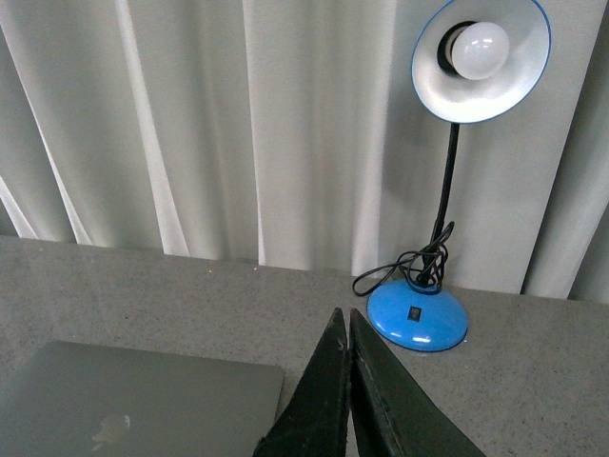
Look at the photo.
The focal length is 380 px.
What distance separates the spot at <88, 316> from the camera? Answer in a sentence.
In camera coordinates, the spot at <88, 316> has a depth of 53.6 centimeters.
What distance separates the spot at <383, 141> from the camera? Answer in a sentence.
In camera coordinates, the spot at <383, 141> has a depth of 49.9 centimeters.
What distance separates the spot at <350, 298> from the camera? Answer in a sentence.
In camera coordinates, the spot at <350, 298> has a depth of 57.9 centimeters.
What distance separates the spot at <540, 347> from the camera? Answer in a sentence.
In camera coordinates, the spot at <540, 347> has a depth of 49.6 centimeters.
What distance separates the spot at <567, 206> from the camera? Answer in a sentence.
In camera coordinates, the spot at <567, 206> has a depth of 51.4 centimeters.
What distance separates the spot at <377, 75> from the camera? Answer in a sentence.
In camera coordinates, the spot at <377, 75> has a depth of 46.2 centimeters.
